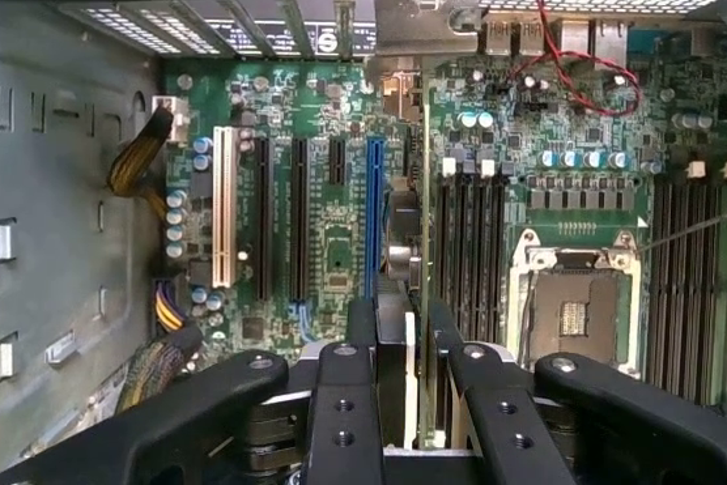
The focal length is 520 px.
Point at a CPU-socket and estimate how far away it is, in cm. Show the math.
Position in the image: (574, 307)
Endpoints: (508, 298), (640, 302)
Size in the image = √((640 − 508)² + (302 − 298)²) = 132 px
Physical size ≈ 7.7 cm
Depth = focal length × physical size ÷ size in the image = 520 × 7.7 ÷ 132 = 30.3 cm
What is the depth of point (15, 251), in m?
0.167
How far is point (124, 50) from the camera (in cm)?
24.9
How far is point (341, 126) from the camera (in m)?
0.286
